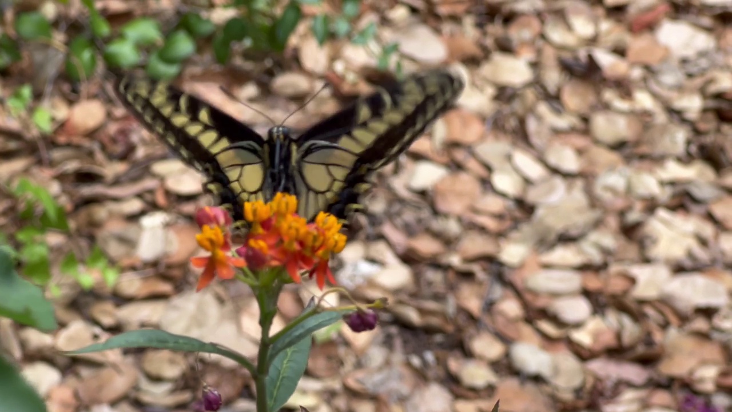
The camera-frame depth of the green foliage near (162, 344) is 20.9cm.
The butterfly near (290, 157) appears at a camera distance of 29.5cm.
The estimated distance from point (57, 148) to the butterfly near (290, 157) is 13.3cm.
